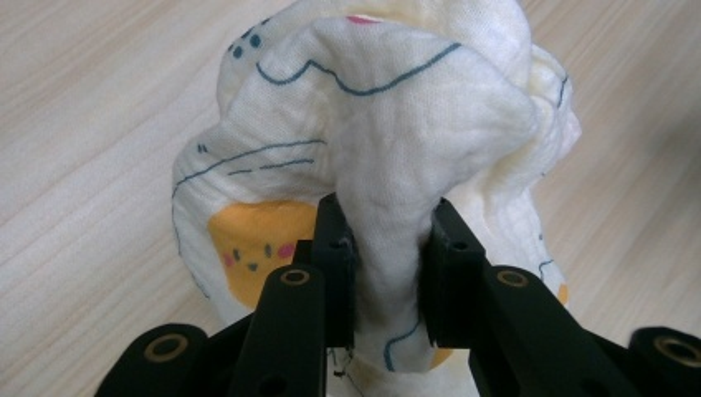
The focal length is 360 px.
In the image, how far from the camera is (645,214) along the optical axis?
0.806 ft

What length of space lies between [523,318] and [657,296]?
0.260 m

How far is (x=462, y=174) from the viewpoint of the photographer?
0.288 ft

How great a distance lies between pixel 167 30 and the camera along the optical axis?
184mm

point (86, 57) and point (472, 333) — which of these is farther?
point (86, 57)

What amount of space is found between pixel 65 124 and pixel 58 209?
0.040m

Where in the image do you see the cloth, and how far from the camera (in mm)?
(372, 141), 80 mm

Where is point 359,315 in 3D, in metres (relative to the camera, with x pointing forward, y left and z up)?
(0.090, -0.002, -0.029)

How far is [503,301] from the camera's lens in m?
0.065

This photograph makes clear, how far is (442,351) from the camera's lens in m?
0.089

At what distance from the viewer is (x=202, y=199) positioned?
106 millimetres

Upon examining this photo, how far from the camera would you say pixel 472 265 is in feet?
0.246

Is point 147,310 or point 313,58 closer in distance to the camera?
point 313,58

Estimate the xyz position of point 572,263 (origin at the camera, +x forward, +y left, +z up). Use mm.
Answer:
(229, -143, -42)

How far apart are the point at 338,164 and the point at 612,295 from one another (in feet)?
0.785

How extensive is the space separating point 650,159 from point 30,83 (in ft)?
1.221

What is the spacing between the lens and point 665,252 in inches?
9.73

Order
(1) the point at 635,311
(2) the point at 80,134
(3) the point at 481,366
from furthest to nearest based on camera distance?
(1) the point at 635,311, (2) the point at 80,134, (3) the point at 481,366
